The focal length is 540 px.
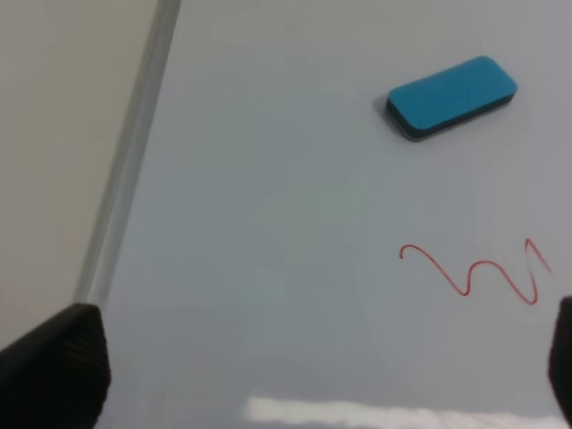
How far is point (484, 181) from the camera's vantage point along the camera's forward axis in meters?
0.436

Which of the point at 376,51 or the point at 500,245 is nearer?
the point at 500,245

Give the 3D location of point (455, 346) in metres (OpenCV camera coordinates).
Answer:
(0.106, 0.083, 0.352)

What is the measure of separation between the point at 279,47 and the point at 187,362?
0.303m

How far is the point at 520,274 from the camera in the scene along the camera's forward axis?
15.36 inches

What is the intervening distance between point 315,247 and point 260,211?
0.051 meters

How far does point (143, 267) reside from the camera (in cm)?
37.0

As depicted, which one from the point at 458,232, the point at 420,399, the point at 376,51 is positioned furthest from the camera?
the point at 376,51

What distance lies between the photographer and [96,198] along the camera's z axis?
40.4 cm

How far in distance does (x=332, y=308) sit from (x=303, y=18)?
0.304 meters

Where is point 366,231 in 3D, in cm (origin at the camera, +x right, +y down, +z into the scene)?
(5.6, 1.0, 40.2)

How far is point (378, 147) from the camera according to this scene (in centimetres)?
44.8

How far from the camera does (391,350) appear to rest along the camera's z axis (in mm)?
347

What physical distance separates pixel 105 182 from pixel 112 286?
93 millimetres

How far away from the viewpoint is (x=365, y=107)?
470 millimetres

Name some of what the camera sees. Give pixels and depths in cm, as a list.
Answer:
- turquoise eraser [451, 97]: 45.9 cm
- notes [469, 273]: 38.7 cm

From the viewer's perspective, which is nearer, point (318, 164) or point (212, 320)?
point (212, 320)

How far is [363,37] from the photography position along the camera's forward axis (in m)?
0.517
